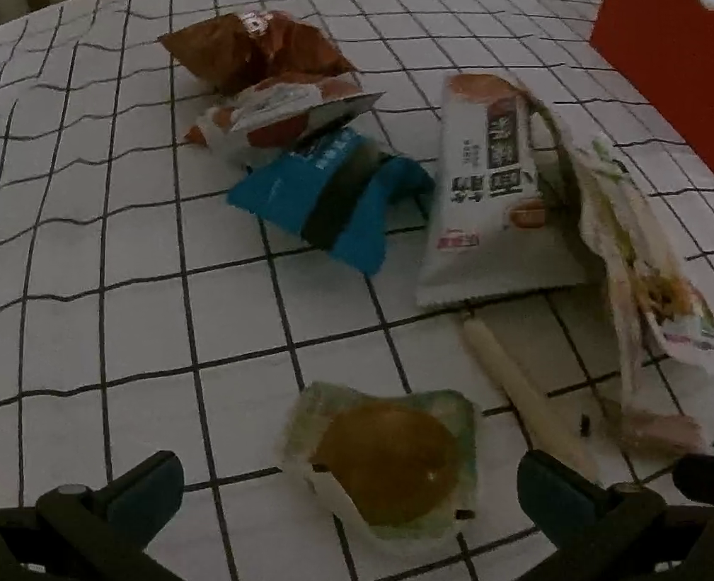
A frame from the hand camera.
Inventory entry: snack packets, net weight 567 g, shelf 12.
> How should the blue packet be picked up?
Grip it gently so that whatever is inside isn't crushed.
> Is pixel <274, 142> nearer the camera than pixel <661, 61>, or is it the reverse? Reply in plain English.
It's pixel <274, 142>.
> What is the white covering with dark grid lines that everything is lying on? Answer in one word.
Cloth
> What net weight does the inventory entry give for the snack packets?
567 g
> The checked cloth located at <75, 254> further away than the round amber snack located at <386, 467>?
yes
> distance from the red box located at <712, 91> to the checked cloth located at <75, 254>? Reply in plain English.
15.6 inches or so.
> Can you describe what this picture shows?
Several wrapped snack packets and a pale stick-shaped item lie on a white cloth with a dark grid pattern, with gripper jaws at the bottom edge.
> Identify whichever of the pale stick located at <521, 396> and the red box located at <712, 91> lies farther from the camera. Reply in plain English.
The red box lies farther out.
